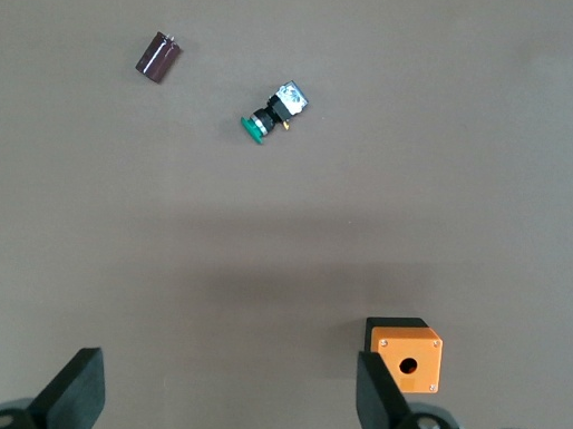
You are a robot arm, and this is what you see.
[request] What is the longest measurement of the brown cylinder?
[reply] 5.4 centimetres
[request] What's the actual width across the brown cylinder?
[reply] 3.1 centimetres
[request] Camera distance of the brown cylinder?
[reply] 50.1 centimetres
